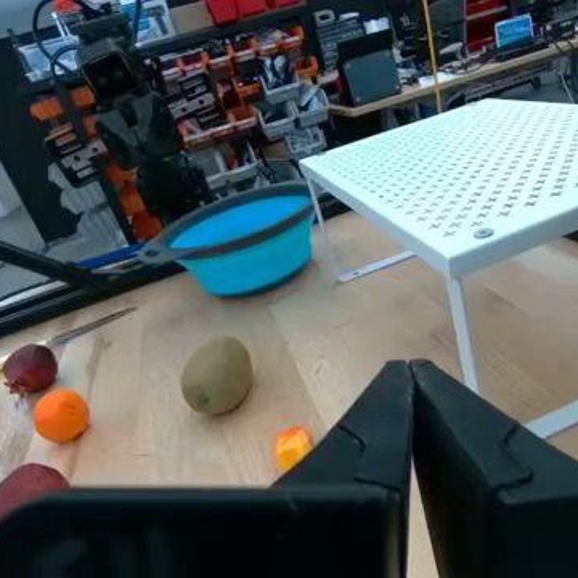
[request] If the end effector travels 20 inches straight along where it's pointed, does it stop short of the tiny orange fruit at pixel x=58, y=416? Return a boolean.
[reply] False
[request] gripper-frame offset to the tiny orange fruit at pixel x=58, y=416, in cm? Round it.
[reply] Left: 25 centimetres, down: 19 centimetres and forward: 26 centimetres.
